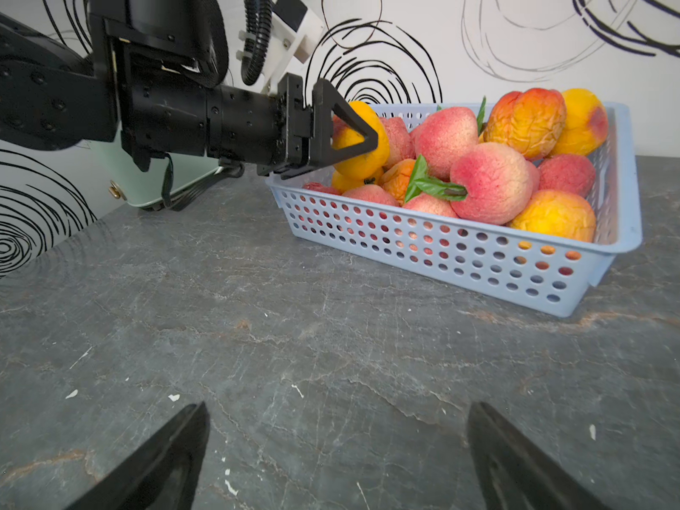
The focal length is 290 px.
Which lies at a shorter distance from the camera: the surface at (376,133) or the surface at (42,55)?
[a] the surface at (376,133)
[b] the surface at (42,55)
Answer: [b]
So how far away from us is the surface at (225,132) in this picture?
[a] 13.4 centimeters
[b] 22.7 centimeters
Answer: [b]
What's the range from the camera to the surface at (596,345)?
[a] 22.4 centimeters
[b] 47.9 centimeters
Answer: [a]
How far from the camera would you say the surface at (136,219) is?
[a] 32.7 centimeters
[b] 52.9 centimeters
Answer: [b]
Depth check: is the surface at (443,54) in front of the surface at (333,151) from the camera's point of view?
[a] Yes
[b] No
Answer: [b]
